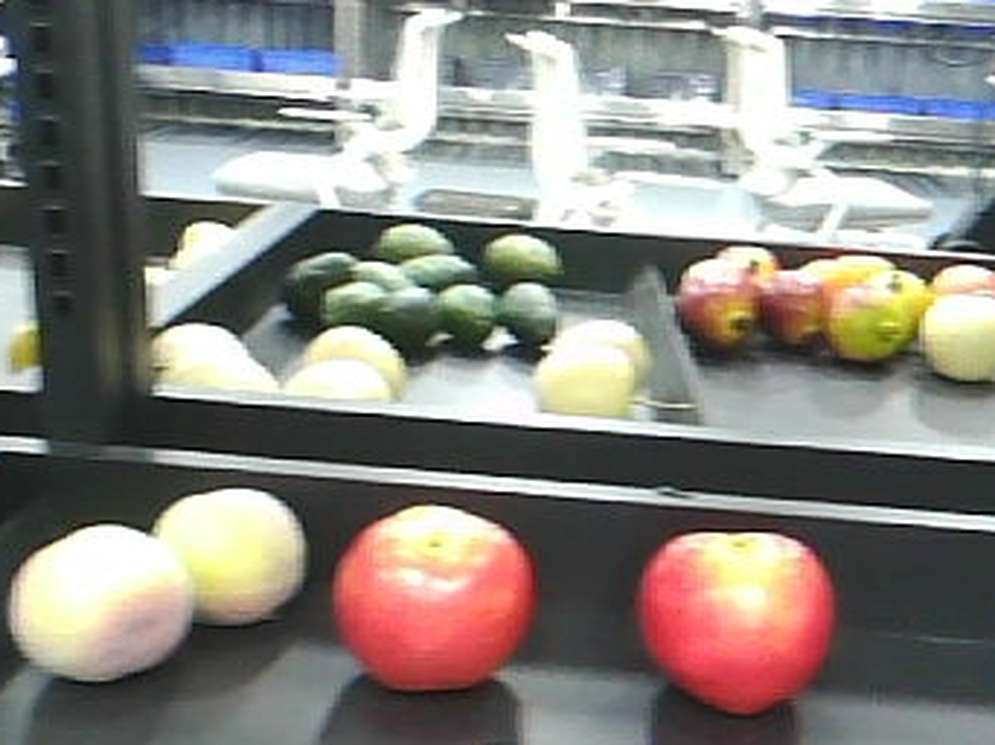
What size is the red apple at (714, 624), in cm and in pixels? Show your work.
Real size: about 9.7 cm
Opposite edges: (641, 624), (833, 624)
Size in the image = 833 - 641 = 192 px
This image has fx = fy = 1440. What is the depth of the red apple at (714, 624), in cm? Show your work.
Distance from the camera = focal length * real size / size in the image = 1440 * 9.7 / 192 = 72.7 cm
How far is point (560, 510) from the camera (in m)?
0.82
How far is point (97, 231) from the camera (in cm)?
83.0
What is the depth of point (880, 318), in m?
1.36
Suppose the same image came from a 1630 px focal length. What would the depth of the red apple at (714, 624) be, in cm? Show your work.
Distance from the camera = focal length * real size / size in the image = 1630 * 9.7 / 192 = 82.3 cm
